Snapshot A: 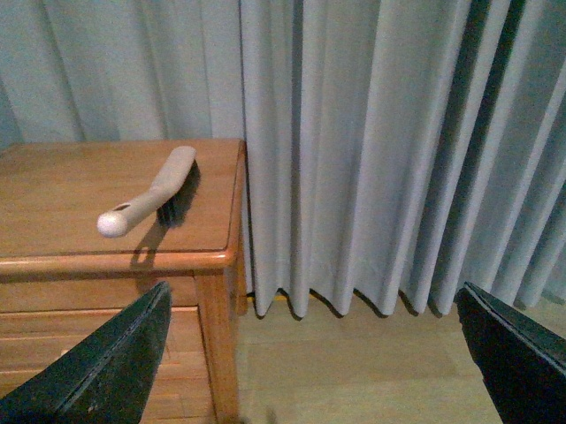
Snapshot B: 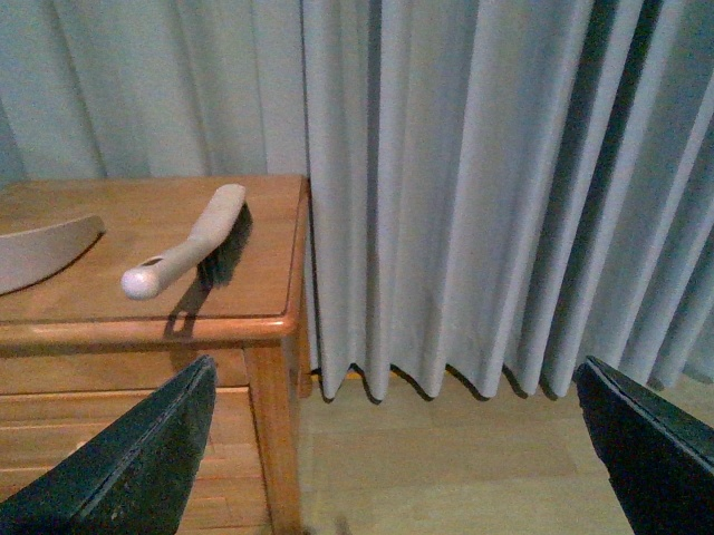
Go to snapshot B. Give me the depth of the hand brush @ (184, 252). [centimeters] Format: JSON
{"estimate_cm": 34.9}
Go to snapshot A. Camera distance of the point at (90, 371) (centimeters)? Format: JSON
{"estimate_cm": 6.7}
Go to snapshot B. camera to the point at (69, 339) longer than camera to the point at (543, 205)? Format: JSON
{"estimate": false}
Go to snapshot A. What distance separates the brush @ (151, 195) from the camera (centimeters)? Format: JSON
{"estimate_cm": 36.4}
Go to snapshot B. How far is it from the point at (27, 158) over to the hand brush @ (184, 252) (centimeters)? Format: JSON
{"estimate_cm": 57.2}
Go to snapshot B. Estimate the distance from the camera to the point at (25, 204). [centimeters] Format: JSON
{"estimate_cm": 64.3}
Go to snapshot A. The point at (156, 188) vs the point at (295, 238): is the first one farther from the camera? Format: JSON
{"estimate": false}
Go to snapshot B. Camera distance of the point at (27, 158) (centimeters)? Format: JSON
{"estimate_cm": 71.8}
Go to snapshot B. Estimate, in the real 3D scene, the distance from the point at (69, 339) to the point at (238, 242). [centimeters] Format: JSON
{"estimate_cm": 20.4}
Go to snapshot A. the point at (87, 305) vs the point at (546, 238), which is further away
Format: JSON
{"estimate": "point at (546, 238)"}
